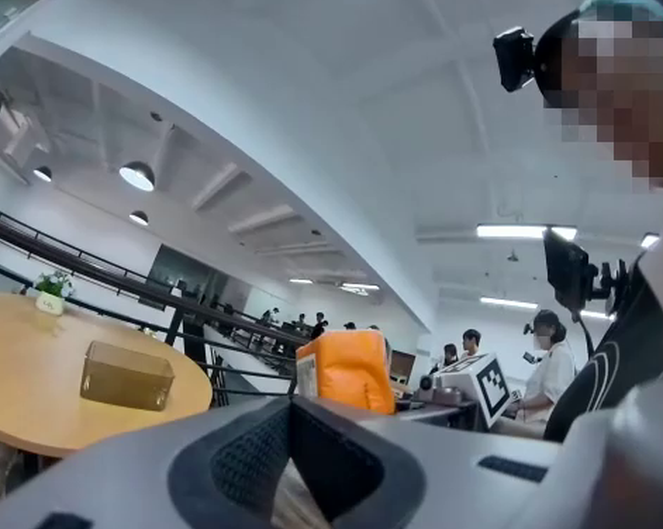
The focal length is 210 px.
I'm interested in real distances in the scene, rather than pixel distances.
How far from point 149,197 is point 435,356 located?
26.377ft

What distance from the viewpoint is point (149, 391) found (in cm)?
29.9

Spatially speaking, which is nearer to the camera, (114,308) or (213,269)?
(114,308)

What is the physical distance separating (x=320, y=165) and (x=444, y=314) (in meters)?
4.668

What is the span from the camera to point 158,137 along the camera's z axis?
273.4 centimetres

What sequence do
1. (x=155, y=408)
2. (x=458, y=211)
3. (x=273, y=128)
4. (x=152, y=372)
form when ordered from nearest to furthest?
(x=155, y=408) < (x=152, y=372) < (x=273, y=128) < (x=458, y=211)

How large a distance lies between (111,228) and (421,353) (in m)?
8.329

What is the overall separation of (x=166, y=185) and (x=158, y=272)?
7.501ft

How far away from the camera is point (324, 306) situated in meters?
6.053

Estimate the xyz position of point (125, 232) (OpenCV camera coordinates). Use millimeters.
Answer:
(-5089, -1014, 3879)

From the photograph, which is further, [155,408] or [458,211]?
[458,211]

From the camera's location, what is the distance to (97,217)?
10.867 feet

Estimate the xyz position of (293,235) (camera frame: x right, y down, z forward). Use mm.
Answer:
(-905, -714, 5119)

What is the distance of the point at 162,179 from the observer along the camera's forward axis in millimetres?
3827

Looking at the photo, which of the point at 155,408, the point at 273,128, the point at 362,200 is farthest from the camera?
the point at 362,200

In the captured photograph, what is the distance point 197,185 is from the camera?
402.6 centimetres

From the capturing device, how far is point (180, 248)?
476.0 cm

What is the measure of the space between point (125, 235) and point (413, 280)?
21.647 feet

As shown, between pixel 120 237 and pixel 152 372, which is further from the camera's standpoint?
pixel 120 237

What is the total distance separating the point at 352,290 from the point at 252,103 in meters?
4.985

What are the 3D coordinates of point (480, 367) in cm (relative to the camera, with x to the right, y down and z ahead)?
(16.9, 10.6, 20.1)

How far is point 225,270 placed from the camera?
563.9 centimetres

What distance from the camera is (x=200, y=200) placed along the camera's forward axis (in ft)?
14.883
